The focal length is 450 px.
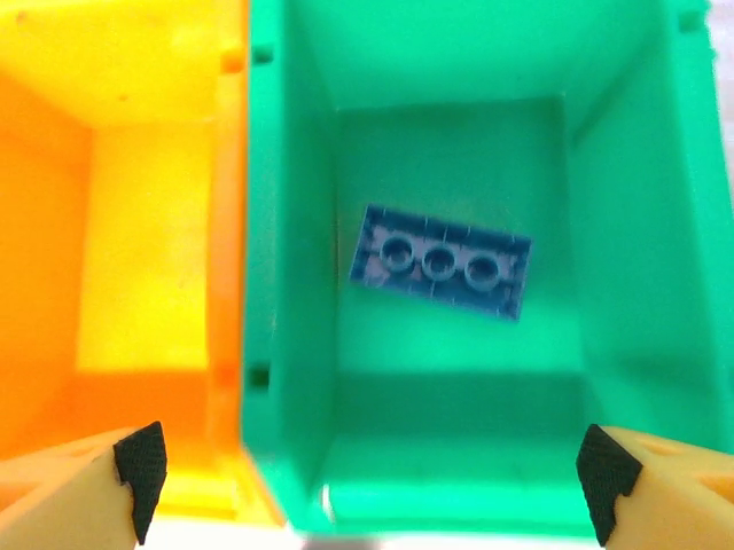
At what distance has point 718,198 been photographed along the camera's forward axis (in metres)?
0.109

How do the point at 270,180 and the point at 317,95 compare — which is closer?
the point at 270,180

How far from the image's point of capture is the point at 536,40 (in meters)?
0.160

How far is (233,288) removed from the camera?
119 millimetres

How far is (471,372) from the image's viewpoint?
0.182 m

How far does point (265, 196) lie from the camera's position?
0.397ft

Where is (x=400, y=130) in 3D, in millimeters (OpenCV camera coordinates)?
(15, -66, 198)

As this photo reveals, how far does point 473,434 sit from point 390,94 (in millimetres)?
144

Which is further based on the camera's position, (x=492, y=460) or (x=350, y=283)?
(x=350, y=283)

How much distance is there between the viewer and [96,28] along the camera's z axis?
0.505 feet

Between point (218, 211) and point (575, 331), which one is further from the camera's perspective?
point (575, 331)

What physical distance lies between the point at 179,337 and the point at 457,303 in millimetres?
121

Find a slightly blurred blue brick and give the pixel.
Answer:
(440,262)

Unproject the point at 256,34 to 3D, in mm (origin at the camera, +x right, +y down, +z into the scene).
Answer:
(-32, -70, 128)

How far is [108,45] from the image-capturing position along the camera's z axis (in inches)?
6.39

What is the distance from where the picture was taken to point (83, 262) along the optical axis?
209 mm

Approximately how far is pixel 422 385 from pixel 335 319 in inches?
1.77

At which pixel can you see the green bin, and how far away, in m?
(641, 287), 0.133 m

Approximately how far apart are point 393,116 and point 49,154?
15.0 cm
